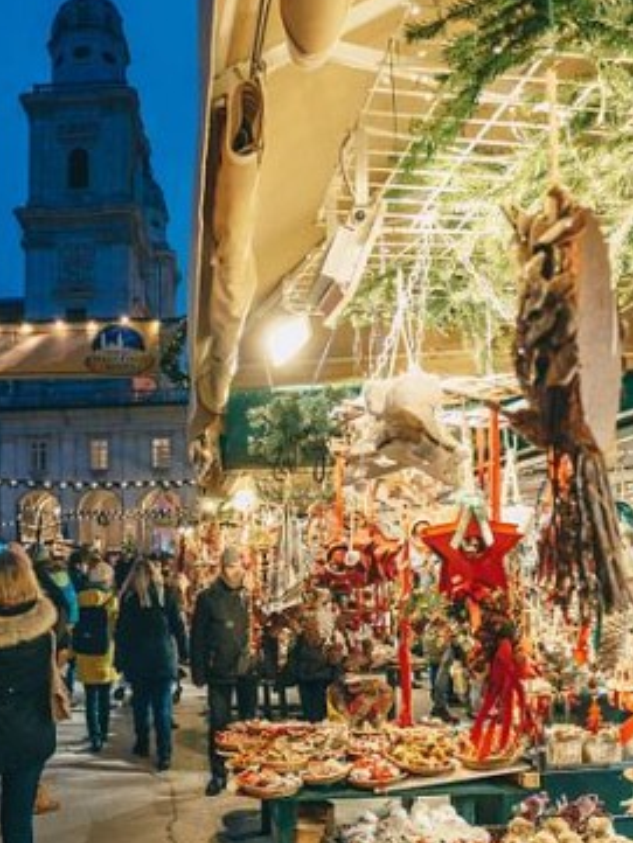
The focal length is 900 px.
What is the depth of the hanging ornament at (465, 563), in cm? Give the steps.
Edges: (420, 539), (521, 539)
Actual size ≈ 34.7 cm
Size in the image = 521 − 420 = 101 px
Depth = focal length × actual size ÷ size in the image = 900 × 34.7 ÷ 101 = 309.2 cm
